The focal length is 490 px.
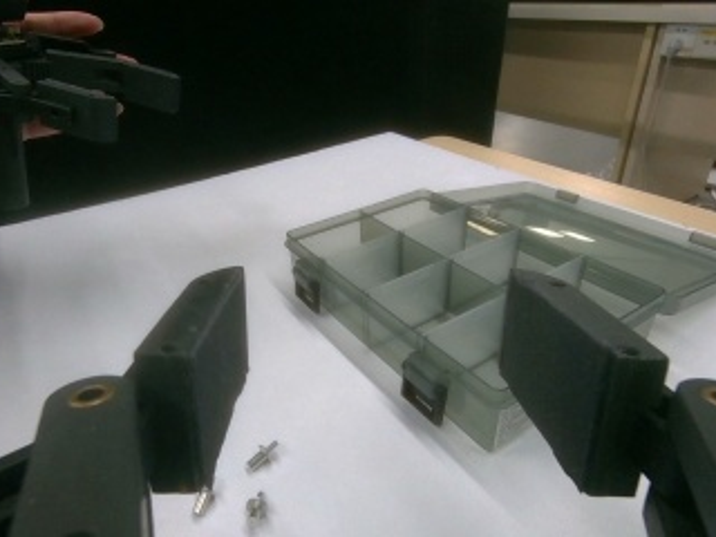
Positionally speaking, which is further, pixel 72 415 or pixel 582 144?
pixel 582 144

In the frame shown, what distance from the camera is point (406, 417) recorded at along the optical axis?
0.817 feet

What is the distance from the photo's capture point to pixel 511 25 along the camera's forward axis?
1.782 metres

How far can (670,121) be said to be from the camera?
1.480 meters

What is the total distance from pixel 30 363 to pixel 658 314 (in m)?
0.392

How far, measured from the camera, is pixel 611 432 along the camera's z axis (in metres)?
0.073

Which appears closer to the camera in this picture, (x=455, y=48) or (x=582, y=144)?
(x=455, y=48)

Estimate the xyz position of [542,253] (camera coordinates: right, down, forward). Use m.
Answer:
(0.120, -0.009, 0.326)

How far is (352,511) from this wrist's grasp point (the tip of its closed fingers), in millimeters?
134

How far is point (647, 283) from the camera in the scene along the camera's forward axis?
11.22 inches

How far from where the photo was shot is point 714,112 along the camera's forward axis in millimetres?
1388

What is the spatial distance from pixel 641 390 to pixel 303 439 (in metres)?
0.193

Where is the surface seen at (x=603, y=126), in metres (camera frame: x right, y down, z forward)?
(0.805, -0.469, 1.644)

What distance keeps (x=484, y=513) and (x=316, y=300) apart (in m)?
0.158

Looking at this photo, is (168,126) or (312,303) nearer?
(312,303)

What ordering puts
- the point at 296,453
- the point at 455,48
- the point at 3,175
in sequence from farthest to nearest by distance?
1. the point at 455,48
2. the point at 3,175
3. the point at 296,453

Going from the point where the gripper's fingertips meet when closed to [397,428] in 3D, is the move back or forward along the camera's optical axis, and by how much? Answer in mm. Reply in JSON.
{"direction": "forward", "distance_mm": 130}

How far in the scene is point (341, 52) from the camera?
954 mm

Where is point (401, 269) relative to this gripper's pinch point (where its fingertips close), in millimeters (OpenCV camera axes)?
(28, -6, 236)

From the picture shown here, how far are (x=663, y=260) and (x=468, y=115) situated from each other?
93.0cm

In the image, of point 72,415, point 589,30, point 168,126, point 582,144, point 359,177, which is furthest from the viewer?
point 582,144

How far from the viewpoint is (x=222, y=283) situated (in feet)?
0.290

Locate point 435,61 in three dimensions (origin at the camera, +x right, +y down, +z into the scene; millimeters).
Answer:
(169, -459, 1086)

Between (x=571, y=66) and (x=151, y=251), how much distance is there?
1.671m

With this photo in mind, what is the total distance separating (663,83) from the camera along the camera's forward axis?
1457 mm

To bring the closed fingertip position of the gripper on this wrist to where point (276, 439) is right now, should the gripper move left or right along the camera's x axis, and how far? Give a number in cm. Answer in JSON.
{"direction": "left", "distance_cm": 4.3}

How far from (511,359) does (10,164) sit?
33.1cm
